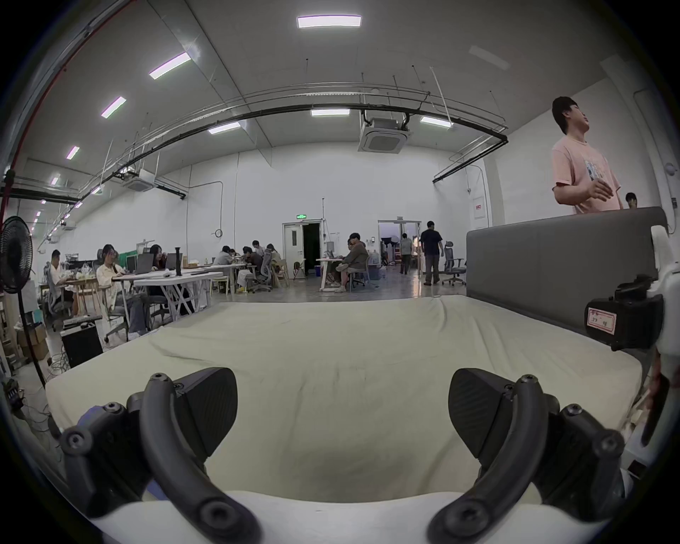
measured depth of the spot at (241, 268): 4.7 meters
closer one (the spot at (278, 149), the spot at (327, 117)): the spot at (327, 117)
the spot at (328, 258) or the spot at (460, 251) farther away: the spot at (460, 251)
